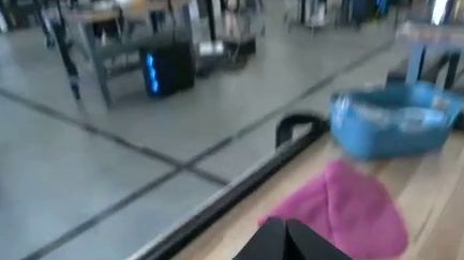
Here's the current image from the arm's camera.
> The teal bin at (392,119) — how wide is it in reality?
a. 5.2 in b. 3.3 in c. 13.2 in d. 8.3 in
d.
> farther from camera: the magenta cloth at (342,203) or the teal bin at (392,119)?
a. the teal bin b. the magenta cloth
a.
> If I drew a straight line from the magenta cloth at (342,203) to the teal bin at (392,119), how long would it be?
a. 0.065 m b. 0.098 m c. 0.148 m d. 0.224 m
d.
